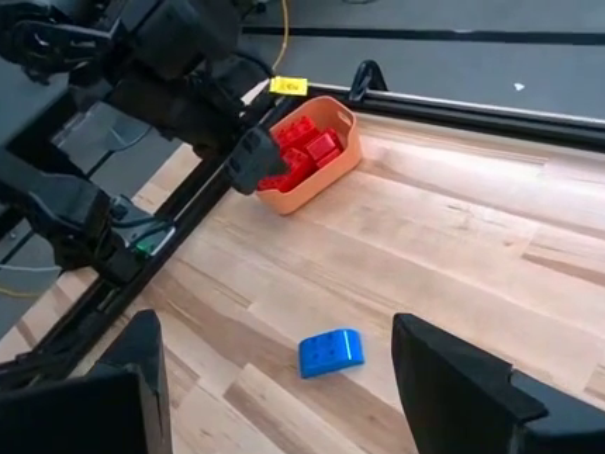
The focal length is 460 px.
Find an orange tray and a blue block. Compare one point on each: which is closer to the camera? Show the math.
Orange tray: at (306, 155), depth ≈ 55.8 cm
Blue block: at (331, 352), depth ≈ 42.5 cm
Depths: 42.5 < 55.8
Answer: blue block
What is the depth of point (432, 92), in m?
1.947
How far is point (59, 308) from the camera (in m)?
0.680
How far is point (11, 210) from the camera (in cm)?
85.8
